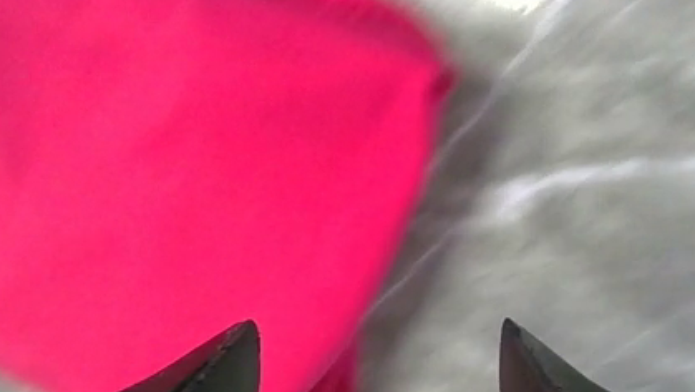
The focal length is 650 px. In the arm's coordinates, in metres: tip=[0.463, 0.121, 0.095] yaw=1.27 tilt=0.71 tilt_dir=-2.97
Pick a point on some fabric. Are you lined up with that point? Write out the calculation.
Fabric: at (138, 153)
Going straight down, the gripper lands at: (471, 255)
Offset right in the image: about -0.108 m
Offset up in the image: about 0.034 m
Image right, in the arm's axes = (cos(yaw), sin(yaw)) = (cos(1.27), sin(1.27)) = (0.296, 0.955)
Image up, in the arm's axes = (-sin(yaw), cos(yaw)) = (-0.955, 0.296)
Move = offset right * image right + offset up * image up = -0.108 * (0.296, 0.955) + 0.034 * (-0.955, 0.296) = (-0.064, -0.093) m
Target = tip + move = (0.463, 0.121) + (-0.064, -0.093) = (0.399, 0.028) m
Length of the move = sqrt((-0.064)^2 + (-0.093)^2) = 0.113 m
Lined up (within 0.02 m)? 0.113 >= 0.02, so no
